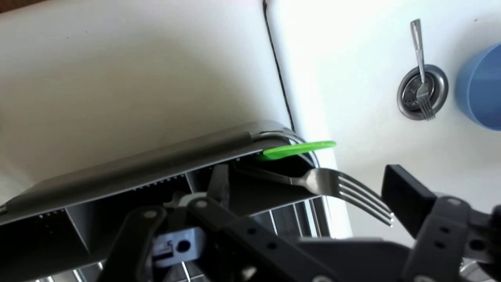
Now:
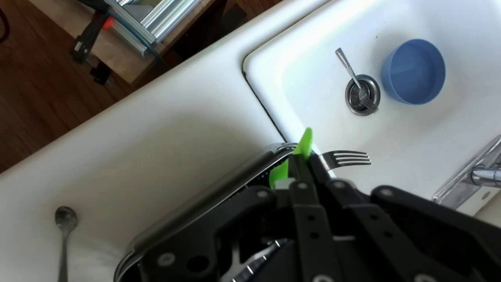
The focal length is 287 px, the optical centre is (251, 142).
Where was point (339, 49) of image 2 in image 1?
[417, 21]
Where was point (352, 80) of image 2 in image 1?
[417, 69]
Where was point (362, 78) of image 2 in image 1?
[430, 71]
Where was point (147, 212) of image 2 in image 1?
[80, 151]
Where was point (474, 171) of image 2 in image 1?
out of view
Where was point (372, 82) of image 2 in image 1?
[441, 79]
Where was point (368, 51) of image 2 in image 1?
[456, 37]
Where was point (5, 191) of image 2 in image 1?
out of view
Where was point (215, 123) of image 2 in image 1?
[201, 63]
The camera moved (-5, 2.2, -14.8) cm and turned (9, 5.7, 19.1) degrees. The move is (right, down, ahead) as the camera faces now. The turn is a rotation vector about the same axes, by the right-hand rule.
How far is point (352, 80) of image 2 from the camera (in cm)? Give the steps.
Same point in image 1: (417, 69)
Lens distortion: small
With the camera's turn undone = (417, 69) rotated by (-9, -5.7, -19.1) degrees = (353, 76)
Shift in y = 76 - 80 = -4 px, too small to triangulate
Estimated depth ≈ 77.2 cm
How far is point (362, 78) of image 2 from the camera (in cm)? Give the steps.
Same point in image 1: (430, 71)
Lens distortion: small
With the camera's turn undone = (430, 71) rotated by (-9, -5.7, -19.1) degrees = (365, 74)
Shift in y = 74 - 78 = -4 px, too small to triangulate
Estimated depth ≈ 78.1 cm
